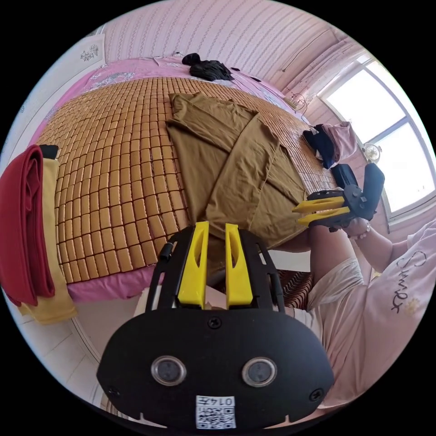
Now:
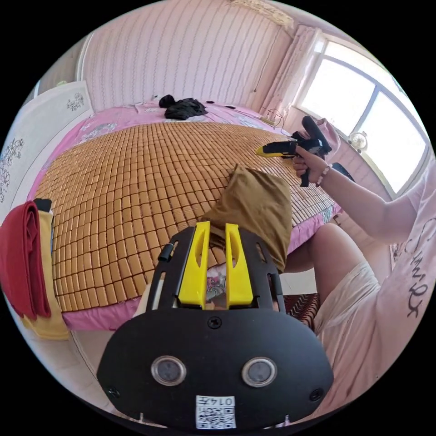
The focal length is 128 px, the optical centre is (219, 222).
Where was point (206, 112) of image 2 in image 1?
[233, 79]
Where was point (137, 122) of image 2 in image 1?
[160, 74]
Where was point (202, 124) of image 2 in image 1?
[229, 89]
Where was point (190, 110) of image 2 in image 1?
[218, 73]
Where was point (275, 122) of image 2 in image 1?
[297, 107]
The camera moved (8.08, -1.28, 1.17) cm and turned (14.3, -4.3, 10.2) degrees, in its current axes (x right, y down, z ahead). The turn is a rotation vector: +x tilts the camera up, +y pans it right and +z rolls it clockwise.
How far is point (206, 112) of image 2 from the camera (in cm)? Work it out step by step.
Same point in image 1: (233, 79)
Lens distortion: too large to triangulate
Depth by eye ≈ 78.3 cm
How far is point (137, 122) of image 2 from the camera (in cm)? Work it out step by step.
Same point in image 1: (160, 74)
Lens distortion: too large to triangulate
Depth by eye ≈ 51.5 cm
